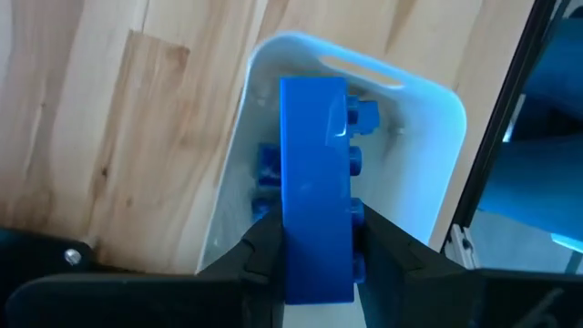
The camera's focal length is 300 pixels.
**For a two-finger grasp, how wide is the long blue brick?**
0.8 inches

**I'd like the real length of the long blue brick, please.**
2.6 inches

